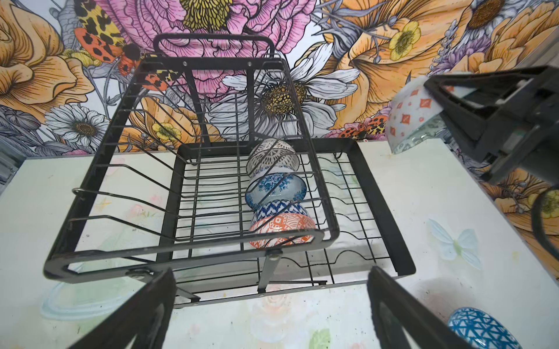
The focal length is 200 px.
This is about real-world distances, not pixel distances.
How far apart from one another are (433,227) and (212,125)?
0.55 meters

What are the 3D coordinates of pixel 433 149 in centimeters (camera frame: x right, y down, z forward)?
(47.3, -5.1, 57.6)

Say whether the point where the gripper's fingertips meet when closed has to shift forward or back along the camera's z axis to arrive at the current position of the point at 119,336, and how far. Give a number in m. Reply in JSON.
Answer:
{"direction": "back", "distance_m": 0.035}

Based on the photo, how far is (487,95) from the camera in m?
0.18

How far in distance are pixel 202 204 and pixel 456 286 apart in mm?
524

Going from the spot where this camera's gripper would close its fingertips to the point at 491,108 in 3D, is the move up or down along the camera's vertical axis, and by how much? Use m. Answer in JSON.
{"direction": "up", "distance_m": 0.096}

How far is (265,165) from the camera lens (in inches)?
14.37

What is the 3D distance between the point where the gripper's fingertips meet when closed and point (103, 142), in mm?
196

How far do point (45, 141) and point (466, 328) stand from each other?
904mm

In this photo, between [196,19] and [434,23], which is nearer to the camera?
[196,19]

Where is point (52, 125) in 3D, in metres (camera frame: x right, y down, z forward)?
(-0.473, -0.086, 0.421)

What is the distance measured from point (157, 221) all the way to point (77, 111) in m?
0.27

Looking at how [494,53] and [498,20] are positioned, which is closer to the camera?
[498,20]

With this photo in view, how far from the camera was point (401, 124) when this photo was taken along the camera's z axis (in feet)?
0.76

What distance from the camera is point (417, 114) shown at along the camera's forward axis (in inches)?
8.50

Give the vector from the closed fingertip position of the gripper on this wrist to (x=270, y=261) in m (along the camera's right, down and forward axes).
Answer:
(-0.001, 0.021, 0.066)

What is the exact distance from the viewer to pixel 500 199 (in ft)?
1.76

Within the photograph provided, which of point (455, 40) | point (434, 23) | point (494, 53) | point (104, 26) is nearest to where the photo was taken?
point (104, 26)

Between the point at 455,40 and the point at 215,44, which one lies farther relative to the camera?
the point at 455,40

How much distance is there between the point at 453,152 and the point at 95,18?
0.86m

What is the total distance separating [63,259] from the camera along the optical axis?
120 millimetres

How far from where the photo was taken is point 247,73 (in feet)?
1.04

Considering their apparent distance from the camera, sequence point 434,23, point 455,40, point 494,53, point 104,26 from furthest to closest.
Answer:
point 494,53 → point 455,40 → point 434,23 → point 104,26

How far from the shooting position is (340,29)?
1.151ft

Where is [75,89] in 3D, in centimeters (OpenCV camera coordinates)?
(-37.3, -13.9, 37.2)

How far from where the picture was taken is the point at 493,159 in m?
0.17

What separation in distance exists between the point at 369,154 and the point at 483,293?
0.34 meters
